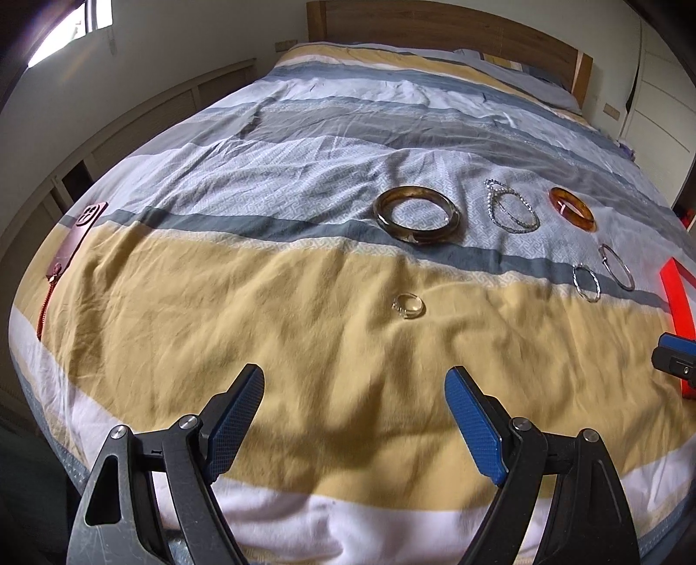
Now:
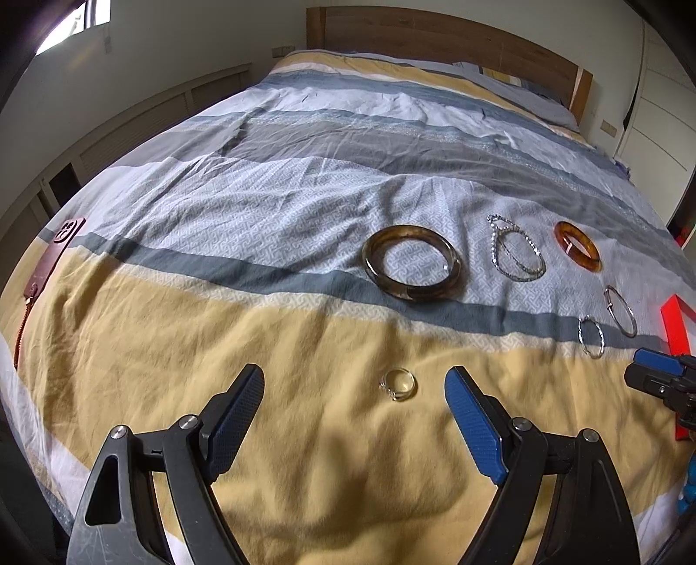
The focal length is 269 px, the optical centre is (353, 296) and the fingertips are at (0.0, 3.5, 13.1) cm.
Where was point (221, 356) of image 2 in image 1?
[252, 290]
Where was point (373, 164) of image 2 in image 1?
[380, 140]
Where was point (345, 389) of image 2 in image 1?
[362, 309]
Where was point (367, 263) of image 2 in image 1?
[378, 215]
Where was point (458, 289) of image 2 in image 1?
[458, 235]
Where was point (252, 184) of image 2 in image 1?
[272, 160]
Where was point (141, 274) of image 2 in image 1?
[173, 235]
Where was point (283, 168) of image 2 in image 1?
[299, 146]
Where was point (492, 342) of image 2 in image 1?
[491, 279]
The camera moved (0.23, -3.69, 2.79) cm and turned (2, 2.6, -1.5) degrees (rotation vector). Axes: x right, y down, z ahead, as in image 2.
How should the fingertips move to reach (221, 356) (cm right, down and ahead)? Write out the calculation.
Same point in image 1: (252, 290)
Lens distortion: too large to triangulate
Depth by eye ≈ 14.7 cm
Right of the camera ≈ -8.1 cm
Down from the camera ≈ 3.7 cm
From the fingertips = (right, down, depth) - fingertips = (-8.1, 3.7, 14.7) - (0.0, 3.5, 13.1) = (-8.1, 0.2, 1.6) cm
Between the fingers? no
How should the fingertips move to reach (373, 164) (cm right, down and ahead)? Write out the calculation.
Same point in image 1: (380, 140)
Lens distortion: too large to triangulate
Depth by eye ≈ 29.7 cm
Right of the camera ≈ 2.4 cm
Down from the camera ≈ -16.0 cm
From the fingertips = (right, down, depth) - fingertips = (2.4, -16.0, 29.7) - (0.0, 3.5, 13.1) = (2.4, -19.5, 16.6) cm
Between the fingers? no
